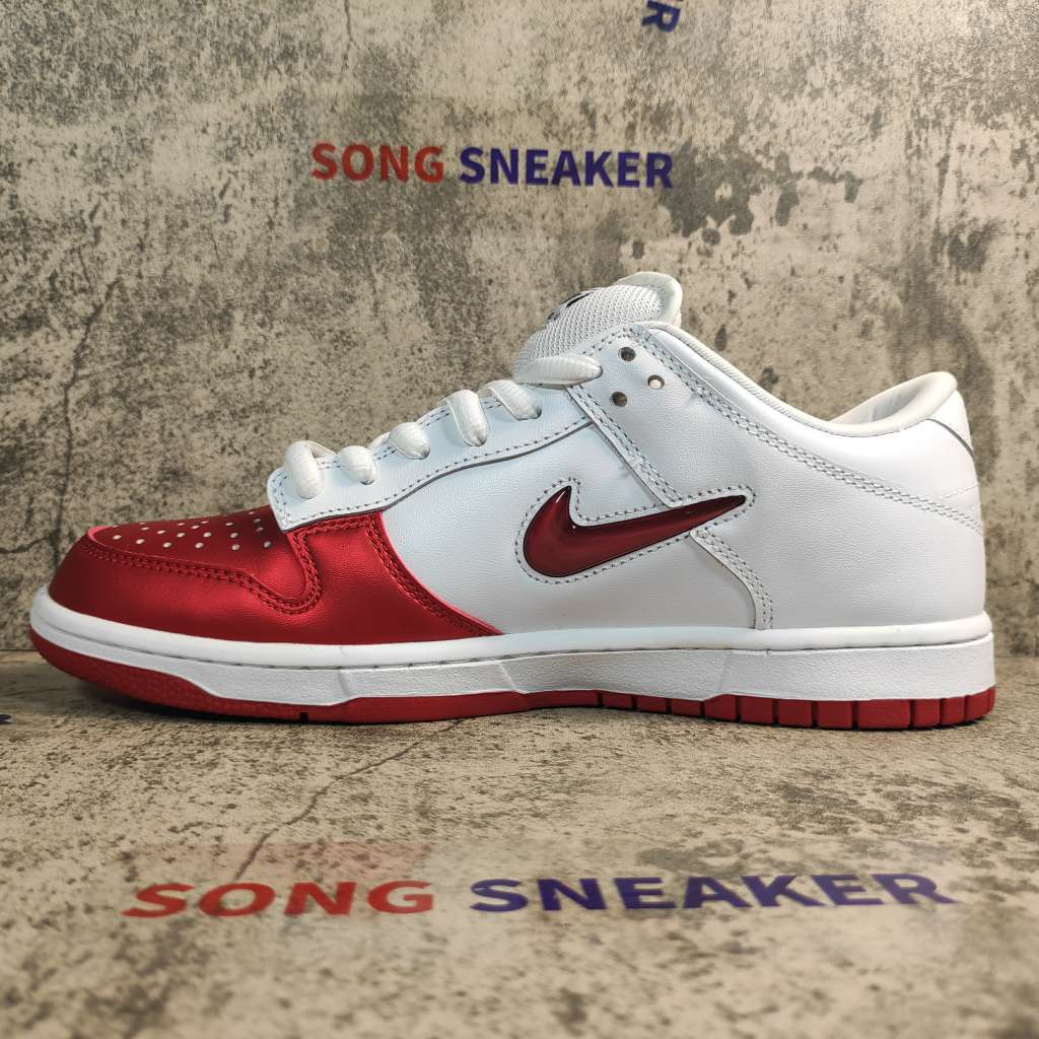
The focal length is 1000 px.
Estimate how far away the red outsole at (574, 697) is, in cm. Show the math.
Opposite edges: (50, 665), (983, 716)
Physical size: about 30.0 cm
Size in the image = sqrt((983 - 50)^2 + (716 - 665)^2) = 934 px
Distance = focal length * physical size / size in the image = 1000 * 30.0 / 934 = 32.1 cm
